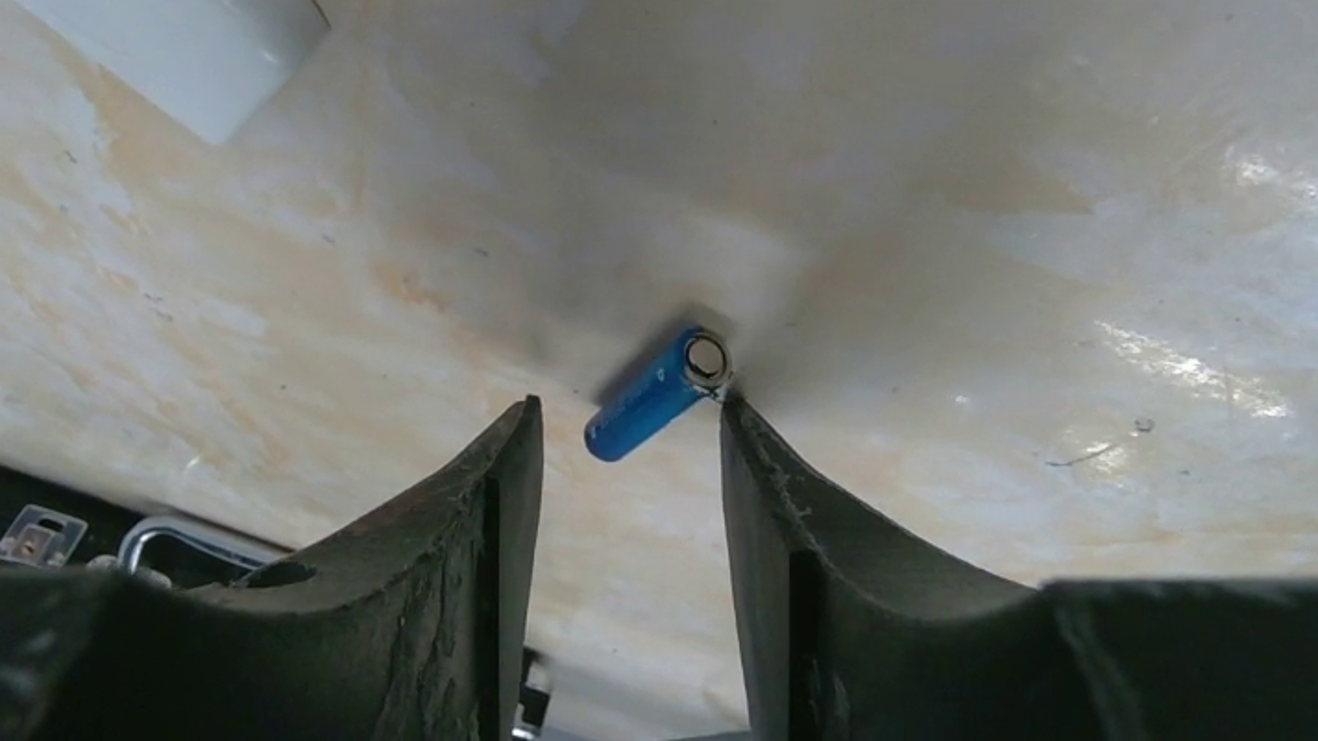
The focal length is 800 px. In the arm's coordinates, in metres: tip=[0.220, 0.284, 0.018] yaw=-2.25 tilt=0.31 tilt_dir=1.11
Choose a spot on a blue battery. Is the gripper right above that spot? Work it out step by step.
Blue battery: pixel (688, 372)
Spot straight below the gripper: (631, 413)
Offset right in the image: about 0.011 m
Offset up in the image: about 0.020 m
Image right, in the arm's axes = (cos(yaw), sin(yaw)) = (cos(-2.25), sin(-2.25)) = (-0.628, -0.778)
Image up, in the arm's axes = (-sin(yaw), cos(yaw)) = (0.778, -0.628)
Move = offset right * image right + offset up * image up = 0.011 * (-0.628, -0.778) + 0.020 * (0.778, -0.628) = (0.009, -0.021) m
Goal = tip + move = (0.220, 0.284) + (0.009, -0.021) = (0.229, 0.263) m
Distance to move = sqrt(0.009^2 + (-0.021)^2) = 0.023 m
Lined up (within 0.02 m)? 0.023 >= 0.02, so no
